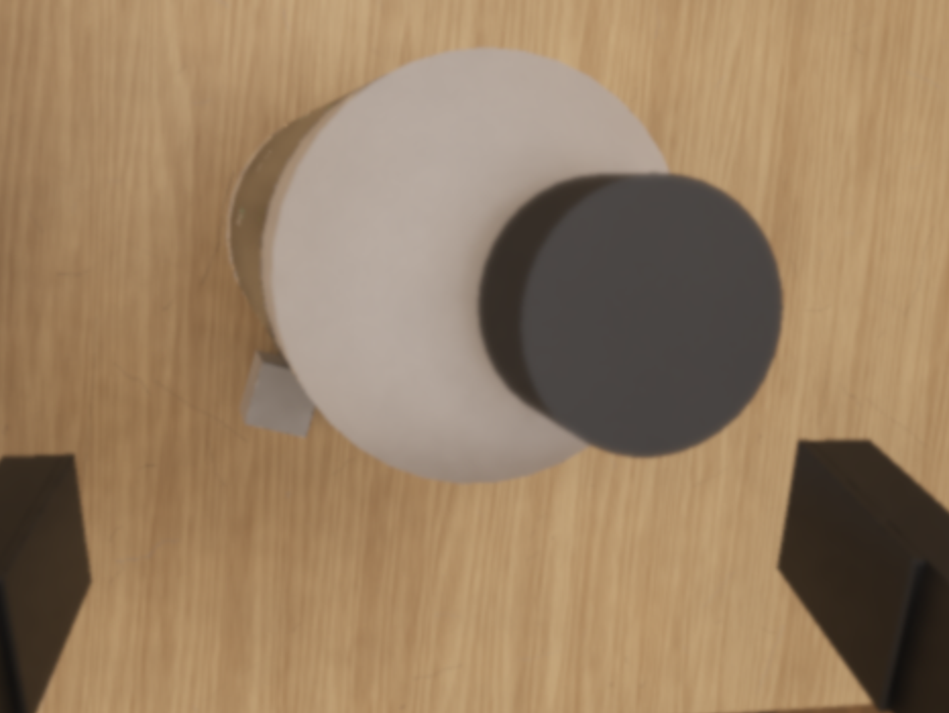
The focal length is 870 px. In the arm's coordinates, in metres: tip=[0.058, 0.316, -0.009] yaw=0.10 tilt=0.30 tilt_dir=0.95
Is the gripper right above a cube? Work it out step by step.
Cube: at (275, 398)
Going straight down, the gripper lands at: (396, 463)
Error right in the picture ≈ -0.008 m
Error up in the picture ≈ -0.013 m (measured parallel to the ground, though from here the point appears above the landing spot)
Picture right, in the arm's axes = (cos(yaw), sin(yaw)) = (cos(0.10), sin(0.10)) = (0.995, 0.100)
Picture up, in the arm's axes = (-sin(yaw), cos(yaw)) = (-0.100, 0.995)
Move = error right × picture right + error up × picture up = -0.008 × (0.995, 0.100) + (-0.013) × (-0.100, 0.995) = (-0.007, -0.014) m
New position = tip + move = (0.058, 0.316) + (-0.007, -0.014) = (0.051, 0.302) m
Distance to move = √((-0.007)² + (-0.014)²) = 0.016 m
Lined up (within 0.02 m)? 0.016 < 0.02, so yes
